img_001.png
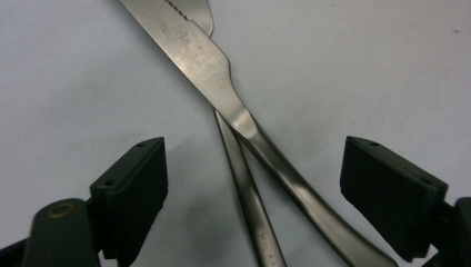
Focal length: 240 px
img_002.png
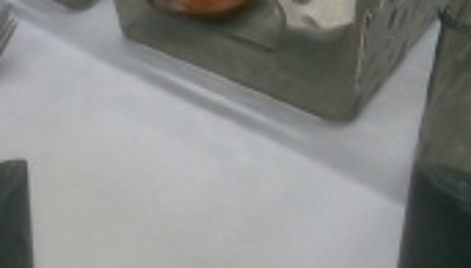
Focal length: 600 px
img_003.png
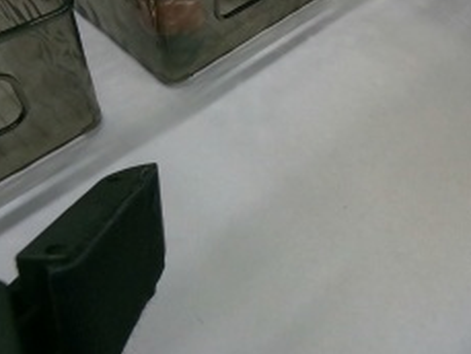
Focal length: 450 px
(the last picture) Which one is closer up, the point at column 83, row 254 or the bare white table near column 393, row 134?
point at column 83, row 254

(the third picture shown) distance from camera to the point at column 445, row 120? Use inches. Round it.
10

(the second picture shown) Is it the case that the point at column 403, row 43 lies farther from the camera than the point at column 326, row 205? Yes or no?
Yes

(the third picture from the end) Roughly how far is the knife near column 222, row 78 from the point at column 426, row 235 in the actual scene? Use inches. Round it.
4

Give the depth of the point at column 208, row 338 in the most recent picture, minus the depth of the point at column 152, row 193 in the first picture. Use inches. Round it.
4

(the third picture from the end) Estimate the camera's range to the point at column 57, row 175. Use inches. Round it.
4

